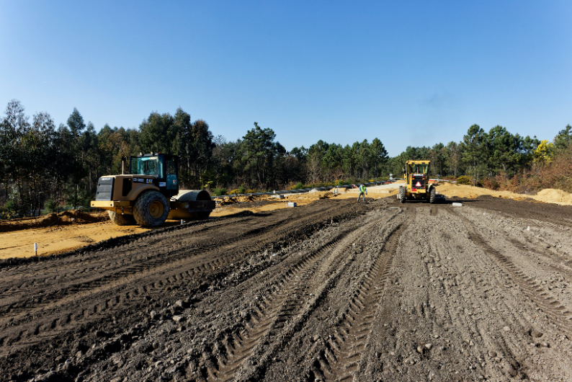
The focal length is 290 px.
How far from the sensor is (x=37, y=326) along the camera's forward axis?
12.0 ft

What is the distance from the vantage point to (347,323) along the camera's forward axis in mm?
3738

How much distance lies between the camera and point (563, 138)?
47875mm

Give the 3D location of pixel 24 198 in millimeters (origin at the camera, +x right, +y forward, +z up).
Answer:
(-18057, 19906, -522)

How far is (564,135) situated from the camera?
5022cm

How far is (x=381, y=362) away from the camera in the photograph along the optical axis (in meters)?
2.98

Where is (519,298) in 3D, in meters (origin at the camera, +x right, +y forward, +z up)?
(3.59, 4.45, -1.65)

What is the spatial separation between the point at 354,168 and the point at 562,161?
1737 inches

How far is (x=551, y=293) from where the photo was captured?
461 cm

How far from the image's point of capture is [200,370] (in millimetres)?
2871

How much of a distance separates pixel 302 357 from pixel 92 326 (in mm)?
2744

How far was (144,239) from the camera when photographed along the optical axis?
8.13 metres

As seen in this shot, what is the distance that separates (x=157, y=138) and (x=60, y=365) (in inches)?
1462

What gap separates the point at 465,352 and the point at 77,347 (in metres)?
4.30

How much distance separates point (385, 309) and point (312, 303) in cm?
104

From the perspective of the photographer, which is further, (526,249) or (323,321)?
(526,249)

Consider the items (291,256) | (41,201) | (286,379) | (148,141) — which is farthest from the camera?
(148,141)

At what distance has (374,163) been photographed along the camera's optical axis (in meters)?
79.9

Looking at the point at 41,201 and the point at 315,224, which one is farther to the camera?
the point at 41,201

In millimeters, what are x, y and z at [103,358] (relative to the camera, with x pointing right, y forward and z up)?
(-1974, 3121, -1811)

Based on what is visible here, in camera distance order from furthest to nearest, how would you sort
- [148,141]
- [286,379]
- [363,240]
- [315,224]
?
[148,141]
[315,224]
[363,240]
[286,379]

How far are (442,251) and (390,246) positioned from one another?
1213mm
